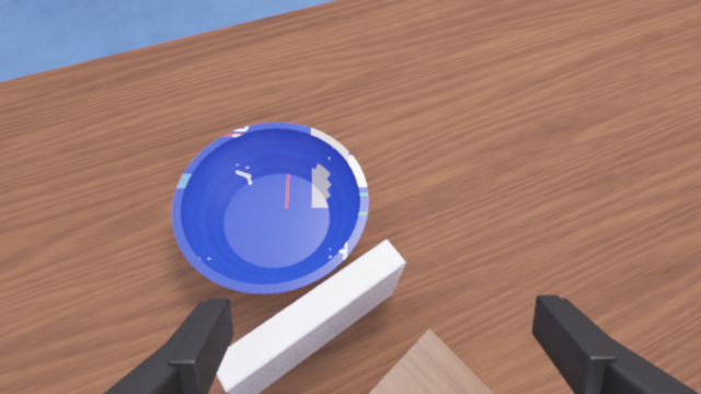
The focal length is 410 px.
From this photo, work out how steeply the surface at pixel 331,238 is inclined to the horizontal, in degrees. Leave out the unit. 49
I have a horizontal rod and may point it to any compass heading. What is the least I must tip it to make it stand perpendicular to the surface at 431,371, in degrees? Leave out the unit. 90
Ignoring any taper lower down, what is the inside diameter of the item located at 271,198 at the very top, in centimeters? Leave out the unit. 10
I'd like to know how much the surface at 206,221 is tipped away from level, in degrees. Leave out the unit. 51
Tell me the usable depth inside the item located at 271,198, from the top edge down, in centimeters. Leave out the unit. 3
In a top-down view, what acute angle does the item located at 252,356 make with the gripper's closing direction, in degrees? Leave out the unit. 36
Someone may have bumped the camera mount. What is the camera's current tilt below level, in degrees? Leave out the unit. 61
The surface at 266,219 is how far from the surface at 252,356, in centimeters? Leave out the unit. 10
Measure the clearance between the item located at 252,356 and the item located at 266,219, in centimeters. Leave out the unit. 1
